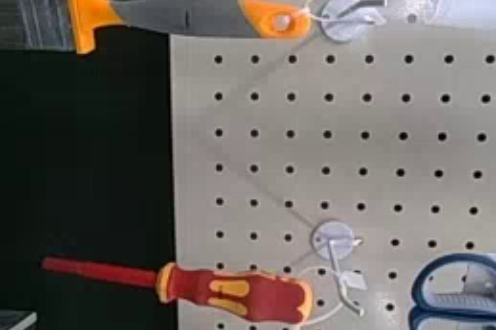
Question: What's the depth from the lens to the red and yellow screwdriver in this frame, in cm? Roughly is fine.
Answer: 26cm

